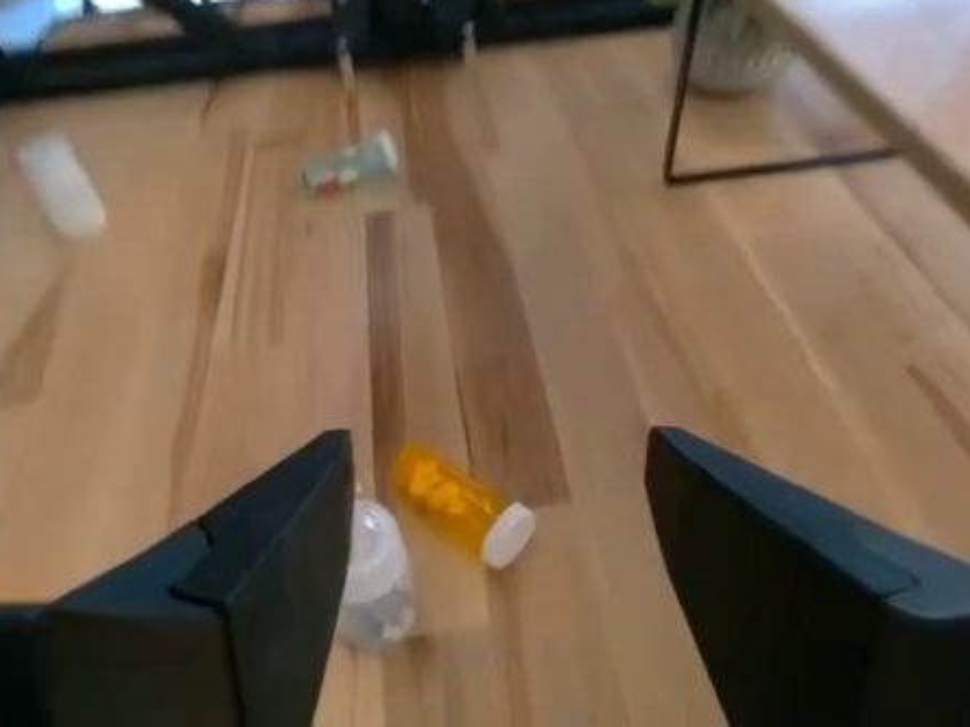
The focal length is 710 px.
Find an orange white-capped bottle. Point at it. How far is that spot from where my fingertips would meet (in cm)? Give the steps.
Where the fingertips would meet: pixel (511, 455), depth ~ 10.9 cm
Orange white-capped bottle: pixel (486, 522), depth ~ 29.8 cm
Ahead = object depth - fingertip depth = 29.8 - 10.9 = 18.9 cm
Right of the fingertips ~ 0.8 cm
Down from the fingertips ~ 6.1 cm
Straight-line distance = sqrt(ahead**2 + right**2 + down**2) = sqrt(18.9**2 + 0.8**2 + 6.1**2) = 19.9 cm
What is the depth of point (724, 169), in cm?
47.1
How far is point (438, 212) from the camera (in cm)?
46.2
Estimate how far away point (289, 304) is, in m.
0.412
